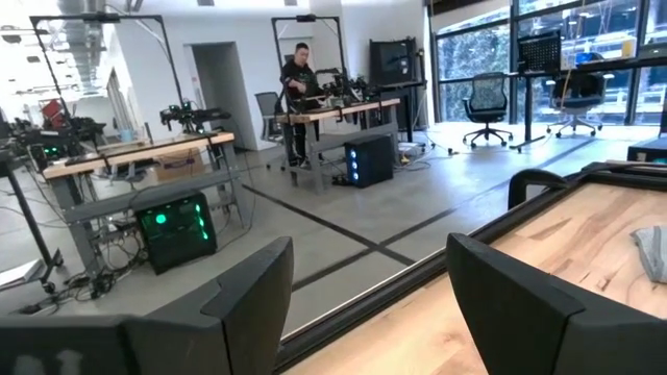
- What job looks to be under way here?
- Someone in dark clothes is standing at a workbench, apparently working with the equipment on it.
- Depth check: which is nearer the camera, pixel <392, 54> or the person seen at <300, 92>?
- The person seen at <300, 92>
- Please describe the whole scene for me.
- A large room with a grey floor and white walls holds several wooden-topped workbenches fitted with black frames and equipment, with lit computer towers beneath or beside them. A person in dark clothes stands at one bench, and office chairs sit near tall windows at the back. Dark gripper fingers and a light wooden surface with a grey cloth-like item fill the foreground.
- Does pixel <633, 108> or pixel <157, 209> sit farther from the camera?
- Pixel <633, 108>
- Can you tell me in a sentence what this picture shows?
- It shows a bright indoor workspace with wooden-topped workbenches, computers and mounted equipment, seen past two dark gripper fingers.
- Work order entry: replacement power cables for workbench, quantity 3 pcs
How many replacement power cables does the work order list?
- 3 pcs
